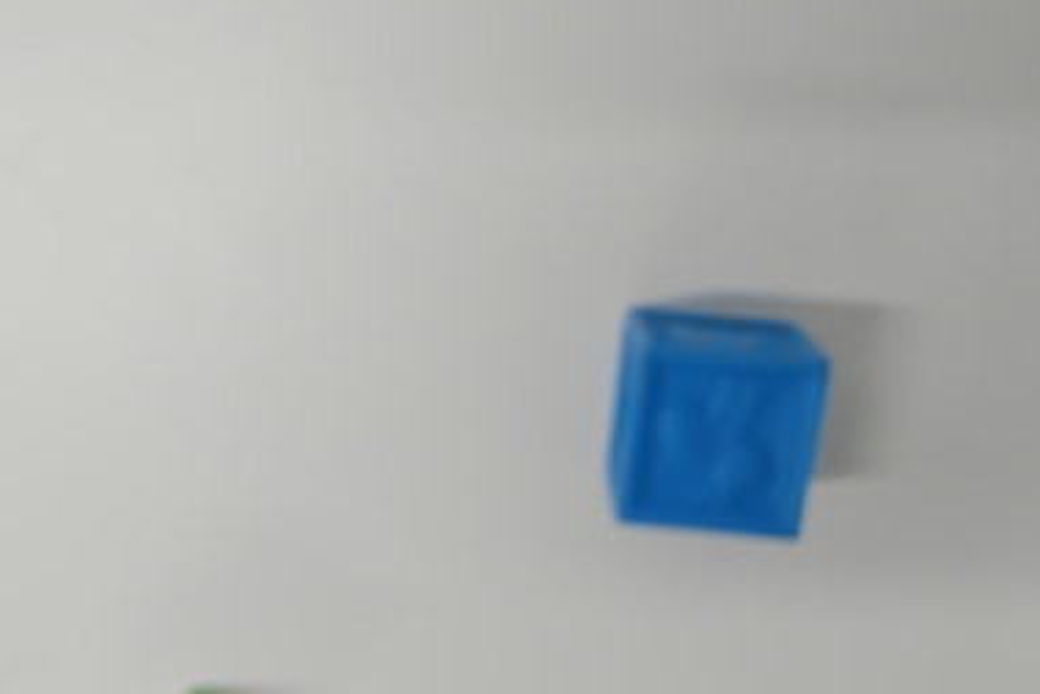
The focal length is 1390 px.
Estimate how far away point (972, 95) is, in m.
0.420
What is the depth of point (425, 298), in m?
0.433
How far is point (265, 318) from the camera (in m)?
0.434
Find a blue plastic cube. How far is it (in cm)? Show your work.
Pixel: (719, 395)
Edges: (709, 527), (730, 318)
Size in pixels = √((730 - 709)² + (527 - 318)²) = 210 px
Actual size ≈ 6.5 cm
Depth = focal length · actual size / size in pixels = 1390 · 6.5 / 210 = 43.0 cm
